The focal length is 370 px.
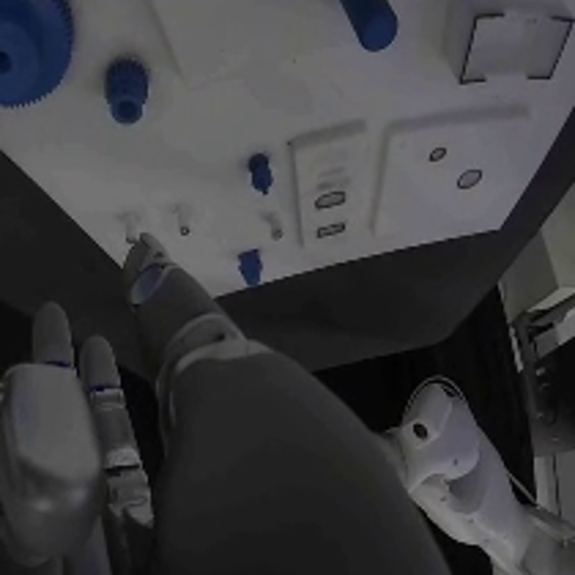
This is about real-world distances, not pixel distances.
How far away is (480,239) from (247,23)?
34.6cm

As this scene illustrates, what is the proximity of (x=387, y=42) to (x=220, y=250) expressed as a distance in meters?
0.224

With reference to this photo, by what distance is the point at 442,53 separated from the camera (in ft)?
0.668

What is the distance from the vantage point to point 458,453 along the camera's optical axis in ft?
1.389

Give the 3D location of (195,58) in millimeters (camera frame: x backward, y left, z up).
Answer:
(-165, 38, 90)

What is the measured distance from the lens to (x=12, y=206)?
0.207 metres

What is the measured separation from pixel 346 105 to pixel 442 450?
34.5cm

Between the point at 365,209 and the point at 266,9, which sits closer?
the point at 266,9

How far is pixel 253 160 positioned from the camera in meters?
0.247

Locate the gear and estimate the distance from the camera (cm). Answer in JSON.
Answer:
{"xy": [4, 28], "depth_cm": 10.6}

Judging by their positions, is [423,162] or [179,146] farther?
[423,162]

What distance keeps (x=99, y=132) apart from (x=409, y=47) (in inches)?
7.04

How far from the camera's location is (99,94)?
0.173 meters

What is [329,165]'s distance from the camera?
0.854 feet

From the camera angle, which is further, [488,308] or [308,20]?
[488,308]

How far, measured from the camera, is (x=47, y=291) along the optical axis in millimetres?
304

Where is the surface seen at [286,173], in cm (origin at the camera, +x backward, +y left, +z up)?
(-26.8, -0.1, 6.6)

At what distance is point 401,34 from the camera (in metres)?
0.190
